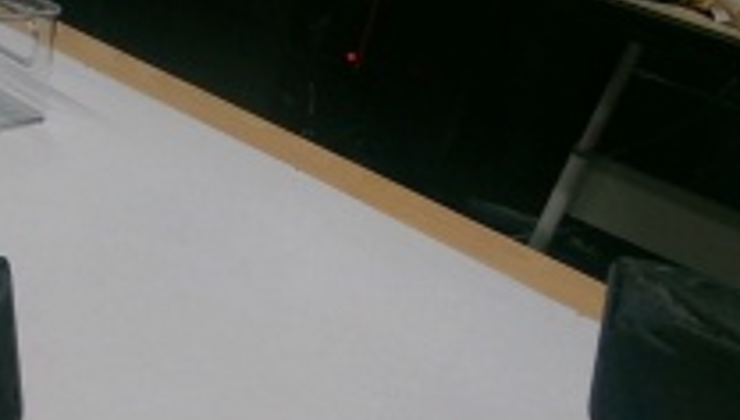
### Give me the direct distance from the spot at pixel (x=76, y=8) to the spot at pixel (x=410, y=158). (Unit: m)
0.93

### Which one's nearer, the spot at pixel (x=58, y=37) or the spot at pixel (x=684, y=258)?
spot at pixel (x=58, y=37)

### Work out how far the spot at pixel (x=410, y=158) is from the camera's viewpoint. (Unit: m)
2.06

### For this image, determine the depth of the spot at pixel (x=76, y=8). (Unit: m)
1.51

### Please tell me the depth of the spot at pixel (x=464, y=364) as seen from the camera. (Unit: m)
0.38

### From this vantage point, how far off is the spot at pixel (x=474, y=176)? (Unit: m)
1.95

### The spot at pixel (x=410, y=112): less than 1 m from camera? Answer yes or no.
no

